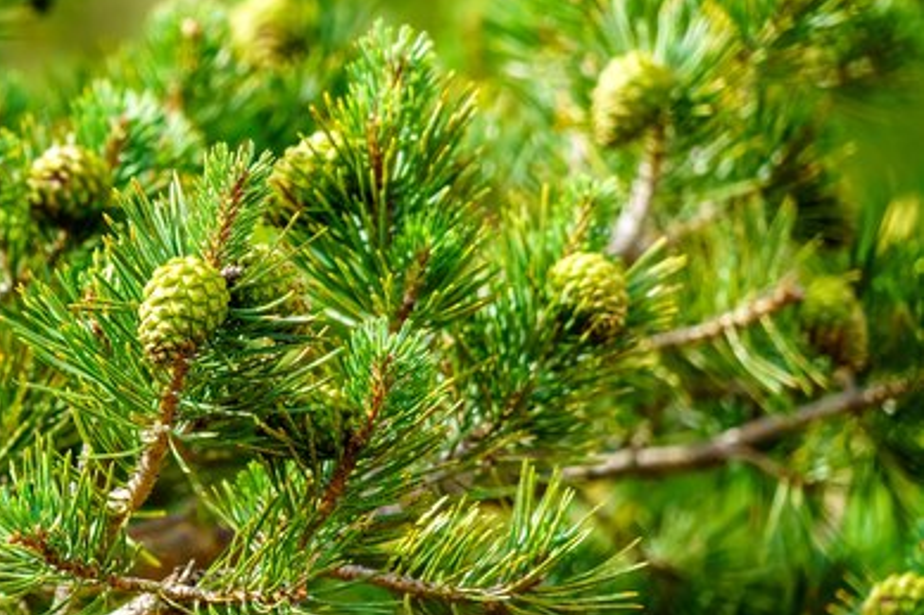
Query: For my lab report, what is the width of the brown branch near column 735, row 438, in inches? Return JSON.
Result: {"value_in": 0.5}
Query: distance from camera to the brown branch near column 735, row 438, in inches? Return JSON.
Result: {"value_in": 38.8}
